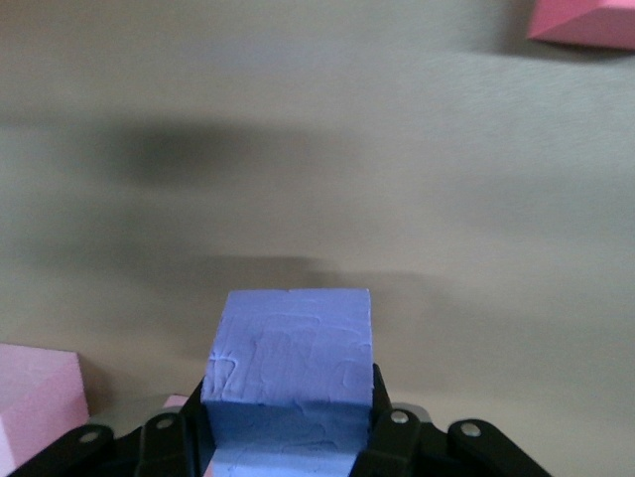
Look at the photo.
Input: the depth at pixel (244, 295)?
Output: Estimated at 169 mm.
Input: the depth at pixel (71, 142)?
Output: Estimated at 218 mm.
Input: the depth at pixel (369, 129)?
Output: Estimated at 196 mm.
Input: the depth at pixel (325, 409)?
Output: Estimated at 126 mm.
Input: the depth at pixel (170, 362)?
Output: Estimated at 261 mm.
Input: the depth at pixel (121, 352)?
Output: Estimated at 264 mm.
